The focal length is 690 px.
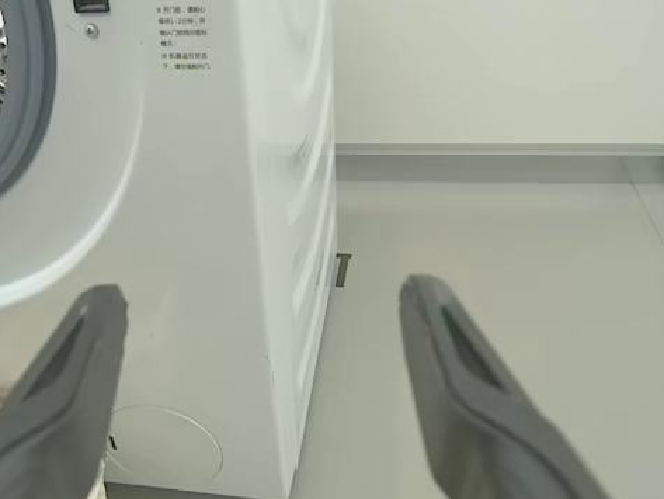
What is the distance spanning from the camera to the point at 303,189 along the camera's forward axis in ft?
2.026

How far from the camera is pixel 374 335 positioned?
0.838m

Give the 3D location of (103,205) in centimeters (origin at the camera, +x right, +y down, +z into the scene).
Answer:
(-16.0, -3.0, 47.3)

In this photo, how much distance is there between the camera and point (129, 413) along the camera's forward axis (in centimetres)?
56.9

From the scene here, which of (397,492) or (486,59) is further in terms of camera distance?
(486,59)

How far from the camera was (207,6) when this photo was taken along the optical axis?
0.372 metres

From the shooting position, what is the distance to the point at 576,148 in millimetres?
1081

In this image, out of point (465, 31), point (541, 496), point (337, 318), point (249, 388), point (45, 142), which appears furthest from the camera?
point (465, 31)

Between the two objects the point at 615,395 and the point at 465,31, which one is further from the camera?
the point at 465,31

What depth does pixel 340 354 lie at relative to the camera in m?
0.808

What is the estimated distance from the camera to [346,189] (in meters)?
1.138

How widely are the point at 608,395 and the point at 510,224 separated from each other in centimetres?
33.9

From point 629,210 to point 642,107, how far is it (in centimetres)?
14.9

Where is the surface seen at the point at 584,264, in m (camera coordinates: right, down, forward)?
(0.326, 0.019, 0.943)

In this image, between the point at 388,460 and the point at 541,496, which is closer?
the point at 541,496

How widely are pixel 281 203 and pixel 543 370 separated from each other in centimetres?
41.6

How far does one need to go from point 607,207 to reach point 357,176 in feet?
1.251

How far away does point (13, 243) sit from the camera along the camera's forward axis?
0.506m

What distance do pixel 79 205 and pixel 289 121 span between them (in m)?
0.167

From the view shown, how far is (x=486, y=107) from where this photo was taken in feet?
3.450

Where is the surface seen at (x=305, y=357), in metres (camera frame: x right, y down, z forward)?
(-0.027, 0.105, 0.684)

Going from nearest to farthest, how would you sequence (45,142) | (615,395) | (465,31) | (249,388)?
(45,142) → (249,388) → (615,395) → (465,31)

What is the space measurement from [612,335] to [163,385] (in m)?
0.533
